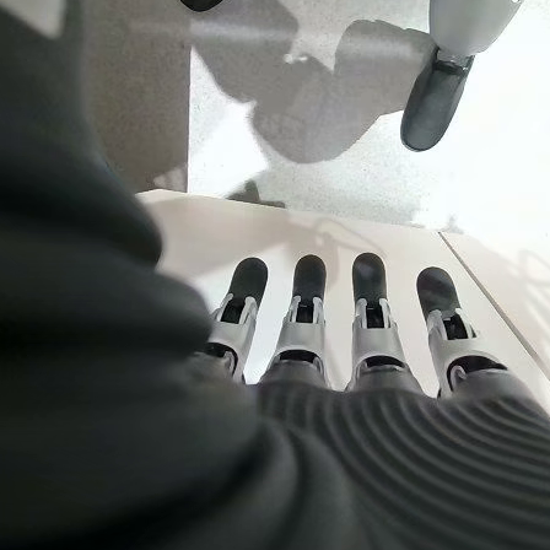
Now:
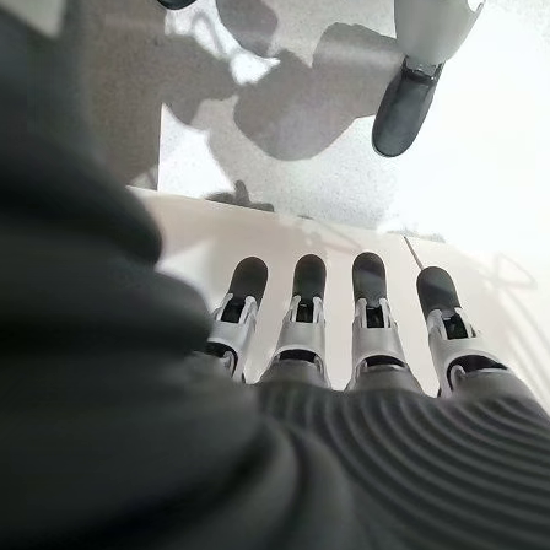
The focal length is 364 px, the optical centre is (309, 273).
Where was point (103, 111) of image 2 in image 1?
[133, 116]
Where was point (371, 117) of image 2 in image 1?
[399, 111]
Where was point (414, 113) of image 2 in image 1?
[445, 105]
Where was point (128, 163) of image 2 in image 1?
[158, 166]
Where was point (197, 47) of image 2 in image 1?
[222, 48]
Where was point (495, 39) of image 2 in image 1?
[527, 26]
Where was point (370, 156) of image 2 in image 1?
[399, 151]
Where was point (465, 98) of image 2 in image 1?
[497, 88]
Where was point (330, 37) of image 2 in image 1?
[356, 32]
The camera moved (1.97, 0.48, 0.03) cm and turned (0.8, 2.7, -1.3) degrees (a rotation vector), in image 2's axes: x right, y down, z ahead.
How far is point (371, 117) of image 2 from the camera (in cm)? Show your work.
Same point in image 1: (399, 111)
Lens distortion: small
Corrected for the turn = (399, 111) rotated by (-0.8, -2.7, 1.3) degrees = (384, 121)
Shift in x = 384 - 371 = 13 px
Pixels from centre = 384 - 309 = 75 px
Depth = (focal length * move right - pixels from centre * move ahead) / shift = (364 * 1.97 - 75 * 0.03) / 13 = (717.08 - 2.25) / 13 = 714.83 / 13 = 55.0 cm
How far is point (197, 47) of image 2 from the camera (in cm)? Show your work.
Same point in image 1: (222, 48)
Lens distortion: small
Corrected for the turn = (222, 48) rotated by (-0.8, -2.7, 1.3) degrees = (210, 50)
Shift in x = 210 - 197 = 13 px
Pixels from centre = 210 - 309 = -99 px
Depth = (focal length * move right - pixels from centre * move ahead) / shift = (364 * 1.97 - (-99) * 0.03) / 13 = (717.08 - (-2.97)) / 13 = 720.05 / 13 = 55.4 cm
